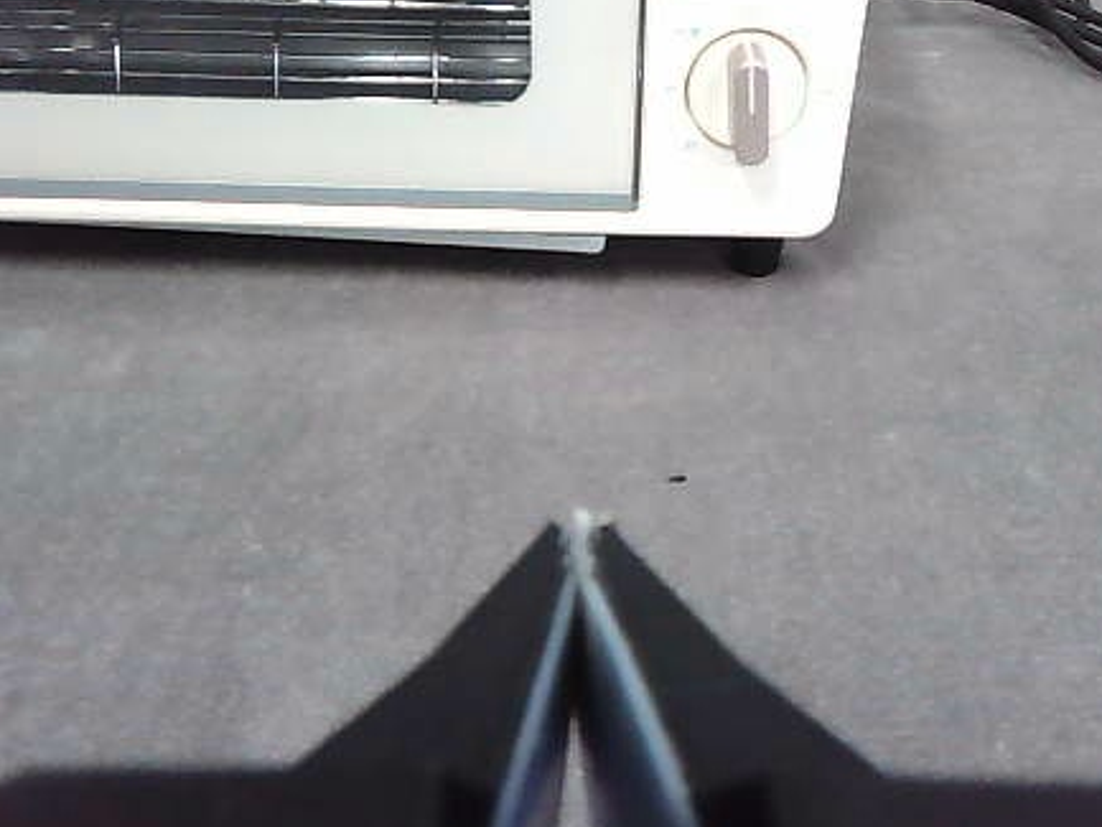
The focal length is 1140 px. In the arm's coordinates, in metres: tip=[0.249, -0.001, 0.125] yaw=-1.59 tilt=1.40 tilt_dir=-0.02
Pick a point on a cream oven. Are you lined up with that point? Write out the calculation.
Cream oven: pixel (377, 44)
Spot straight below the gripper: below the picture
Offset right in the picture ≈ -0.063 m
Offset up in the picture ≈ 0.238 m
Picture right, in the arm's axes = (cos(yaw), sin(yaw)) = (cos(-1.59), sin(-1.59)) = (-0.019, -1.000)
Picture up, in the arm's axes = (-sin(yaw), cos(yaw)) = (1.000, -0.019)
Move = offset right × picture right + offset up × picture up = -0.063 × (-0.019, -1.000) + 0.238 × (1.000, -0.019) = (0.239, 0.058) m
Goal = tip + move = (0.249, -0.001) + (0.239, 0.058) = (0.488, 0.057) m
Length of the move = √(0.239² + 0.058²) = 0.246 m
Lined up (within 0.02 m)? 0.246 ≥ 0.02, so no
